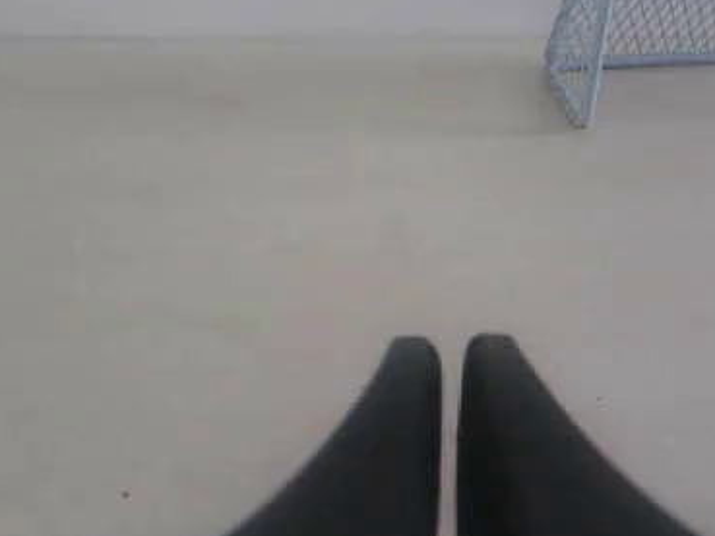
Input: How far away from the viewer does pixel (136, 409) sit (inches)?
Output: ~15.7 inches.
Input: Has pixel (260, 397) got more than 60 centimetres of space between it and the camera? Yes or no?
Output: No.
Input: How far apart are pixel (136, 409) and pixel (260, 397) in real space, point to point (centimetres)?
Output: ~4.9 centimetres.
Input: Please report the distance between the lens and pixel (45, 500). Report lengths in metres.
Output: ~0.366 metres.
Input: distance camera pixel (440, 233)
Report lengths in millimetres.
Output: ~491 millimetres.
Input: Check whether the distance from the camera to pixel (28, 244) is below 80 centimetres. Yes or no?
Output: Yes.
